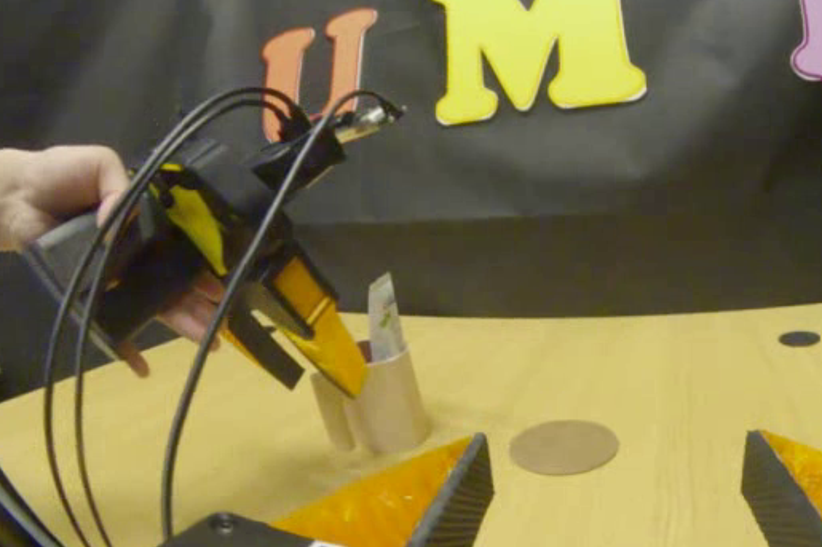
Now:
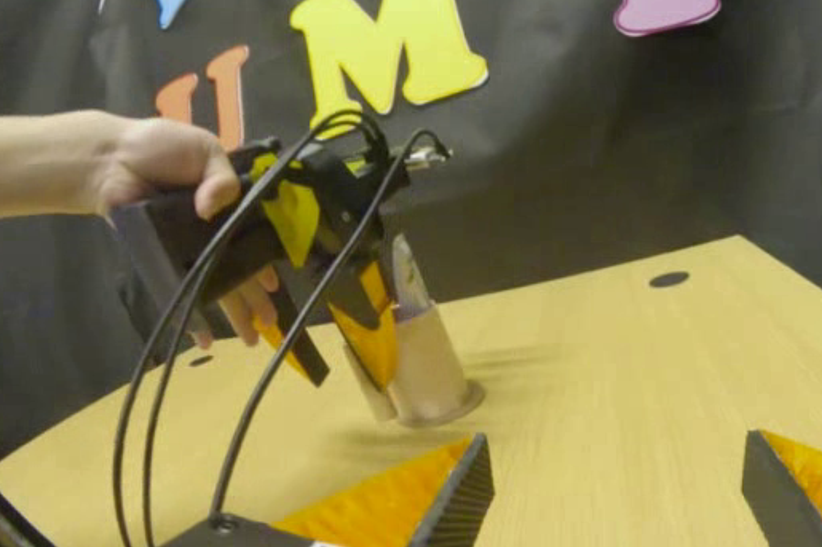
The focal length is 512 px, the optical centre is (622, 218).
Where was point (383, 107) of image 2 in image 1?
[523, 103]
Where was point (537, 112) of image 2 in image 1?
[691, 141]
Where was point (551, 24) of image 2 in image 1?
[721, 50]
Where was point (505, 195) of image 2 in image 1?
[640, 220]
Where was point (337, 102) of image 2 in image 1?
[471, 88]
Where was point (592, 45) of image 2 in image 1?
[762, 80]
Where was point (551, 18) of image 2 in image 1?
[722, 43]
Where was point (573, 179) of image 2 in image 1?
[716, 216]
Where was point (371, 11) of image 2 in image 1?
out of view
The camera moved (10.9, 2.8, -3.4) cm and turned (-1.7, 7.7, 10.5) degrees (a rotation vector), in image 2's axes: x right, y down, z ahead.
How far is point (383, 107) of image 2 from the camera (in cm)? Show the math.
Same point in image 1: (523, 103)
Lens distortion: too large to triangulate
Estimated depth ≈ 79.7 cm
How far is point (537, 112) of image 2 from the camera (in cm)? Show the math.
Same point in image 1: (691, 141)
Lens distortion: too large to triangulate
Estimated depth ≈ 76.1 cm
